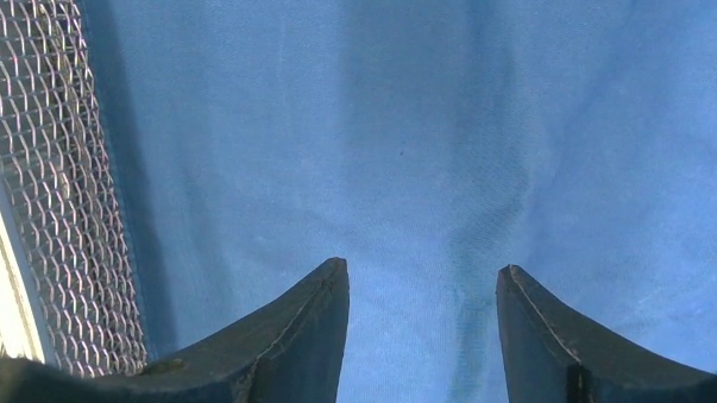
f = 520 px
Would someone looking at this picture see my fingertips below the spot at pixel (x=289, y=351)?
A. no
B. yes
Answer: A
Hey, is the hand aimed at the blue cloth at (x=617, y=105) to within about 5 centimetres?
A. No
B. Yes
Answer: A
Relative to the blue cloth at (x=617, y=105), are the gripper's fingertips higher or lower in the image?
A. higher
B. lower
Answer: B
